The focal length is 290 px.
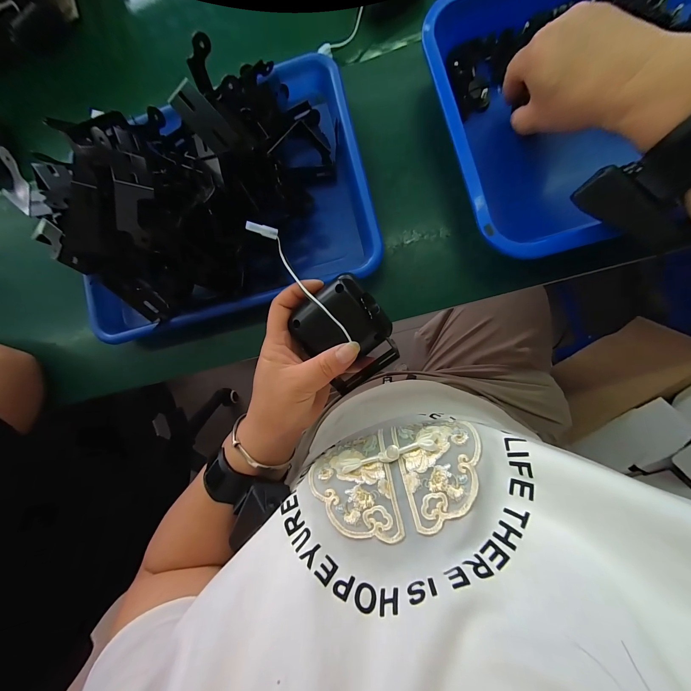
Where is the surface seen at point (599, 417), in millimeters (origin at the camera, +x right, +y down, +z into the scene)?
(495, 140, 567)

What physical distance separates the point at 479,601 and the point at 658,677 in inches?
2.43

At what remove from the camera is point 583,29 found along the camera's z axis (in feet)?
0.644

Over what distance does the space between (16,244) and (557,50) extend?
2.263 feet

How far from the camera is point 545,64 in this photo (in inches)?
8.43

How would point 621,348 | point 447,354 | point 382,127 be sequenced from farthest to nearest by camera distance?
point 621,348
point 447,354
point 382,127

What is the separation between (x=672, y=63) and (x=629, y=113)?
0.025 m

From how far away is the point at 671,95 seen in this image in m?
0.173

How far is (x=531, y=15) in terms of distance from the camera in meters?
0.285

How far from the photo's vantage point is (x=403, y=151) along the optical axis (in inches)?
12.68

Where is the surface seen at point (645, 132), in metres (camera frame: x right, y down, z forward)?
(0.195, -0.139, 0.189)

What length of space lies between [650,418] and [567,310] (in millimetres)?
442

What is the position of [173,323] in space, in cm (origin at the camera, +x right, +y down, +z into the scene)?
(-18.3, -2.3, 30.9)

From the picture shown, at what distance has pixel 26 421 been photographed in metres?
0.329

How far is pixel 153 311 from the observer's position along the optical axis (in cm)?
33.0

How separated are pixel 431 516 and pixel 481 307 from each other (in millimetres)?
412

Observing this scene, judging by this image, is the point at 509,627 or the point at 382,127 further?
the point at 382,127

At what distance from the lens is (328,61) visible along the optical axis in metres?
0.300

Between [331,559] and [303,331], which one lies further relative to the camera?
[303,331]

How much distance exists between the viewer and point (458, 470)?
20.1 centimetres

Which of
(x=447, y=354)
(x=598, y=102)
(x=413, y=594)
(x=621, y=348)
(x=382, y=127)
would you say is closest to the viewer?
(x=413, y=594)

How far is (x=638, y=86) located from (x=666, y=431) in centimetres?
55.7

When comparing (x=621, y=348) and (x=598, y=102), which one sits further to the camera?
(x=621, y=348)
